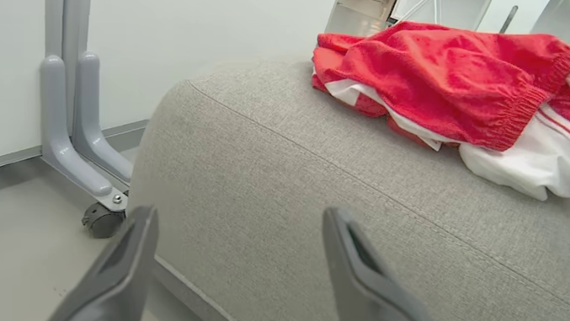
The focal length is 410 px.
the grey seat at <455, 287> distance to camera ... 33 centimetres.
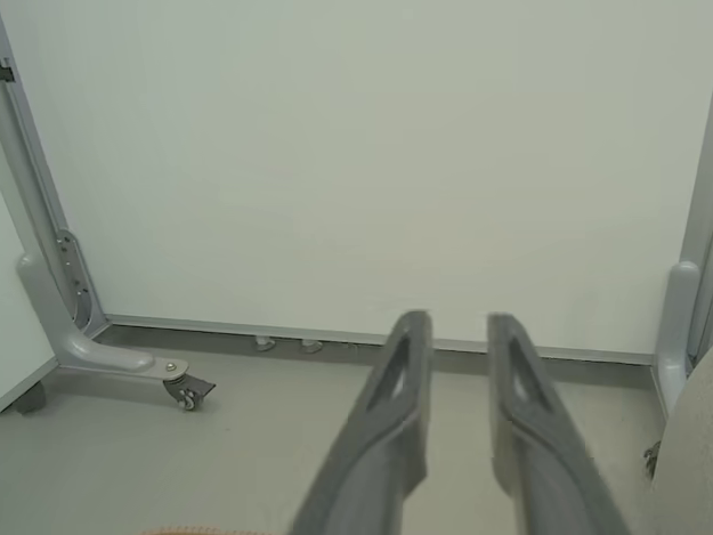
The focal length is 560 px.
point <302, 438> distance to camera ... 83 centimetres.
